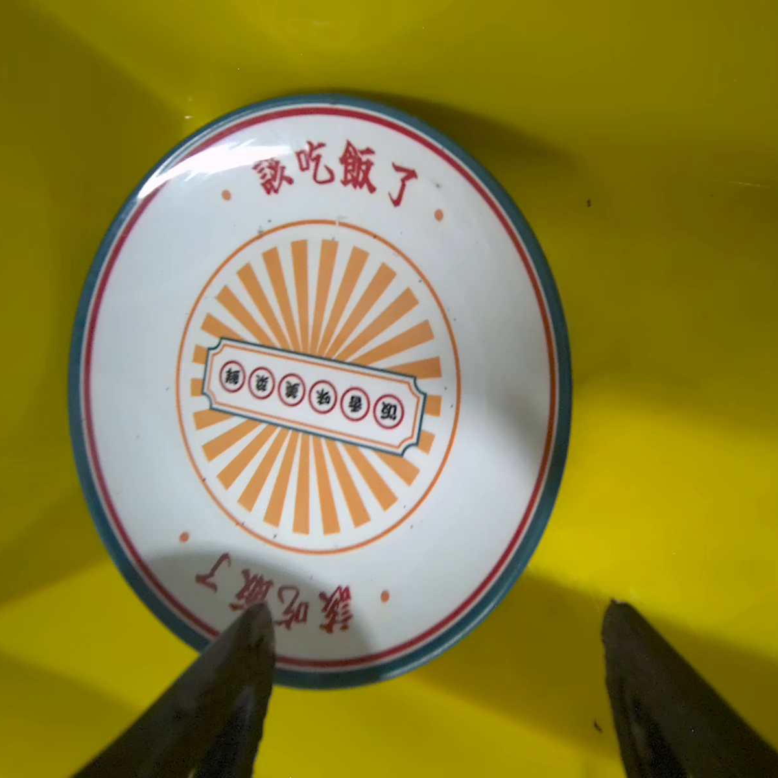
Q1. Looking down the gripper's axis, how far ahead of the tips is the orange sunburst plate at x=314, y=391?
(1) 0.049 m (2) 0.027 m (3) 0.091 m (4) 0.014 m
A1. 3

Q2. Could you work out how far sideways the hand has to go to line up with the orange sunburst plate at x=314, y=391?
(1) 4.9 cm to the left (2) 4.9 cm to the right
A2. 1

